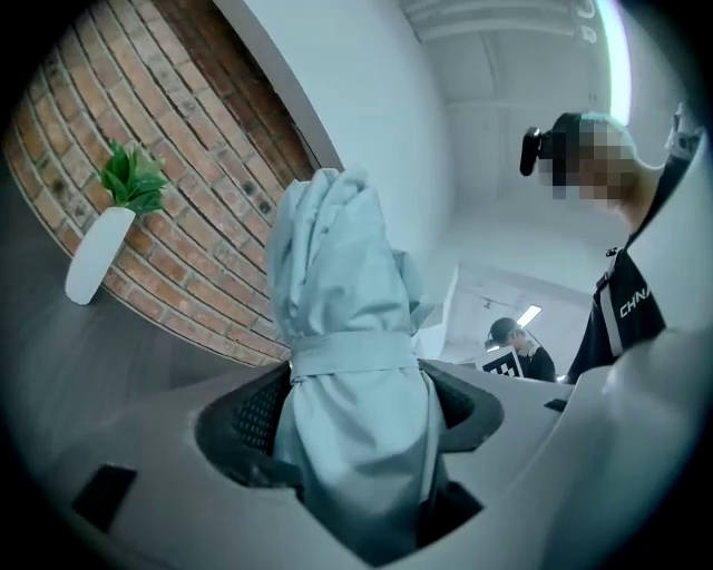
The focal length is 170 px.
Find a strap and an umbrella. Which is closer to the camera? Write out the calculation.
Strap: at (360, 351), depth: about 9.3 cm
Umbrella: at (360, 426), depth: about 7.2 cm
Comparison: 7.2 < 9.3
Closer to the camera: umbrella
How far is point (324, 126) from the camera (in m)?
0.363
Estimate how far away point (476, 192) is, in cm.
166.2
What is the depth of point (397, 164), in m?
0.664
